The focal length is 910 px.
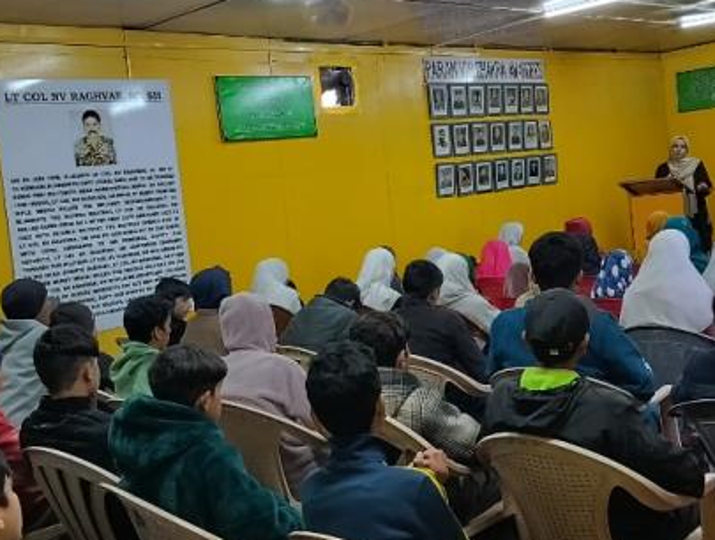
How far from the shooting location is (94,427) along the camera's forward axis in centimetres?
282

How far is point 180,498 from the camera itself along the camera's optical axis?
2.29 meters

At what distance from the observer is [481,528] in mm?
2946

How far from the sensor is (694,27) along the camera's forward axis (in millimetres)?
9160

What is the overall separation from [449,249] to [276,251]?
2.10m

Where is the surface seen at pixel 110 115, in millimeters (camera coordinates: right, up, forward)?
(-1675, 1047, 6044)

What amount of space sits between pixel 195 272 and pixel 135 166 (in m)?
0.87

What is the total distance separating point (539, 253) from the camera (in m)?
3.80

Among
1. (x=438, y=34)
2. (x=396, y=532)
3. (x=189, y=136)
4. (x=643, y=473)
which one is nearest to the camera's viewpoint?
(x=396, y=532)

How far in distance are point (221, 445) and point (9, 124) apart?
4.00 meters

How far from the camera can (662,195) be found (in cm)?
931

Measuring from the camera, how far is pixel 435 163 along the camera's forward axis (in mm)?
8435

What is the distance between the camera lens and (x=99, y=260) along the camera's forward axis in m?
5.91

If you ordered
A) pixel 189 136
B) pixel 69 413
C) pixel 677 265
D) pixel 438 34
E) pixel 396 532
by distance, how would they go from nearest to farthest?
pixel 396 532 → pixel 69 413 → pixel 677 265 → pixel 189 136 → pixel 438 34

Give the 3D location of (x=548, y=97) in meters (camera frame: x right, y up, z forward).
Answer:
(2.00, 1.82, 9.57)

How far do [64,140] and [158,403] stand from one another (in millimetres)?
3934

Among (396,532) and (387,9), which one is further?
(387,9)

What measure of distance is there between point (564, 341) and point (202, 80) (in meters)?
4.81

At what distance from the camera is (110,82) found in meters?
6.08

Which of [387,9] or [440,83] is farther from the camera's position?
[440,83]

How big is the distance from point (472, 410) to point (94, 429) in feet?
5.17

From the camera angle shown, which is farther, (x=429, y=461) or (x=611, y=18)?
(x=611, y=18)

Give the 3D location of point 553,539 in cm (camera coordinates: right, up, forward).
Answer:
(52, -72, 247)
